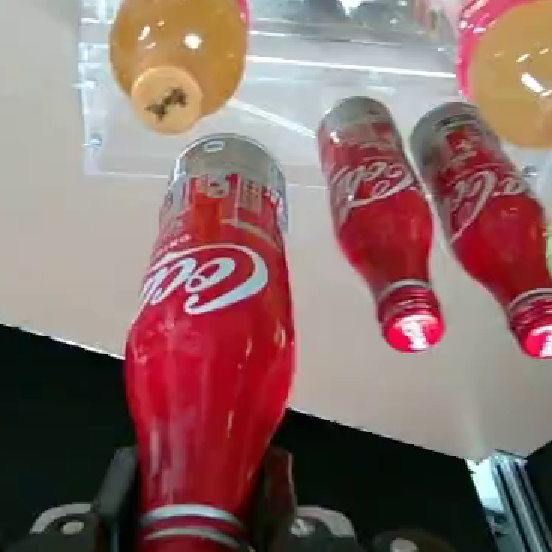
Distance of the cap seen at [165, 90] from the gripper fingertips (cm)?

14.9

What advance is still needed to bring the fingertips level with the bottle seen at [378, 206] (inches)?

5.9

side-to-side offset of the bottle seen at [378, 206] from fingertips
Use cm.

7.8 to the right

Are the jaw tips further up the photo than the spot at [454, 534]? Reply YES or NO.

YES

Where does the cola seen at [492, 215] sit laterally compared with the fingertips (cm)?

13.8 to the right

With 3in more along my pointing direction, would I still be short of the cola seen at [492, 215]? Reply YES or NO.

YES

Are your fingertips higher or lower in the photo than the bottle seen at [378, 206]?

lower

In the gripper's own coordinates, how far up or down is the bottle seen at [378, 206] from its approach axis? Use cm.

7.5 up

